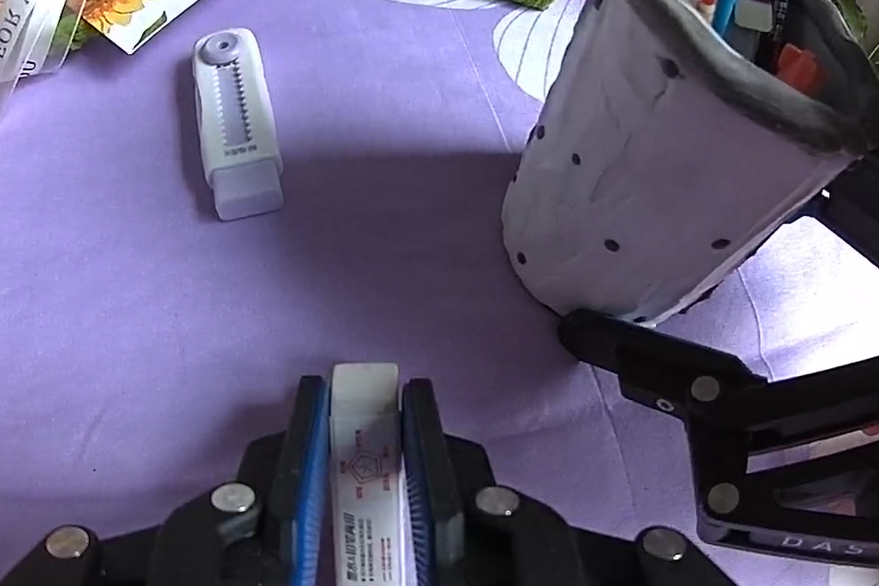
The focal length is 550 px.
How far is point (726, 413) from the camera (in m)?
0.101
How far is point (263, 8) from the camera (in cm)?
21.6
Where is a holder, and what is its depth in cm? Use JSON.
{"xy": [662, 175], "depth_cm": 9.5}
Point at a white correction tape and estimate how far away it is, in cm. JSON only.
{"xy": [235, 133], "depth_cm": 16.6}
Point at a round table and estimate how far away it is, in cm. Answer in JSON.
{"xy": [14, 342], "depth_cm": 14.3}
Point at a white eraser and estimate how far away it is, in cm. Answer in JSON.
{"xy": [364, 476], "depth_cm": 11.7}
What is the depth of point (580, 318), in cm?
14.4
